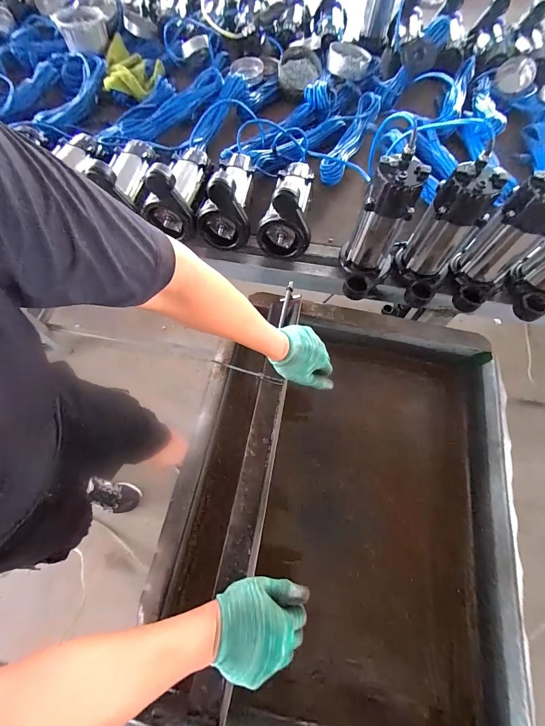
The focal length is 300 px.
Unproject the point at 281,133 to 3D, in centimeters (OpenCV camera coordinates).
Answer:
(2.3, -61.7, 80.9)

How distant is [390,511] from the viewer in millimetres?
709

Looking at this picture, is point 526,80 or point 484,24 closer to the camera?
point 526,80

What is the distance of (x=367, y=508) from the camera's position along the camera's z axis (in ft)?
2.39

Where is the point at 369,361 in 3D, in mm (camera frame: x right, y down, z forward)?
(244, -3, 759)

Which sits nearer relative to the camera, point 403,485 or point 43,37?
point 403,485

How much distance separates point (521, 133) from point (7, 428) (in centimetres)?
146.3

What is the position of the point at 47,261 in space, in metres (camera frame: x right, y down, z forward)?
(-0.174, -0.078, 0.227)

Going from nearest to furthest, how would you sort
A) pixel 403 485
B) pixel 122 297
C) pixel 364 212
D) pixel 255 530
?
1. pixel 122 297
2. pixel 255 530
3. pixel 364 212
4. pixel 403 485

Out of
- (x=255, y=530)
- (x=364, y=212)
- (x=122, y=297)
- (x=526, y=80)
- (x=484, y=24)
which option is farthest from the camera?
(x=484, y=24)

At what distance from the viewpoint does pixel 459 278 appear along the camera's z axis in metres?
0.70

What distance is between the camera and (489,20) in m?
1.11

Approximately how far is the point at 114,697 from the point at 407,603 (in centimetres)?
54.1

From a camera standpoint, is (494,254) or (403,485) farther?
(403,485)

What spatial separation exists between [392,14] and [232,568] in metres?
1.73

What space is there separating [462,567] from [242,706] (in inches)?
18.42

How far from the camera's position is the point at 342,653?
1.816ft

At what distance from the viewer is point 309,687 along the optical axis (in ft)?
1.67

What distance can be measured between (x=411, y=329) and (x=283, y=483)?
1.674ft

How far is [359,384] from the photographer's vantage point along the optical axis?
0.78 metres

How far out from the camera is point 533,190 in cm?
53.4

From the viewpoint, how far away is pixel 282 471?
81.4 cm

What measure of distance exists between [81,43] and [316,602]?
1.82 m
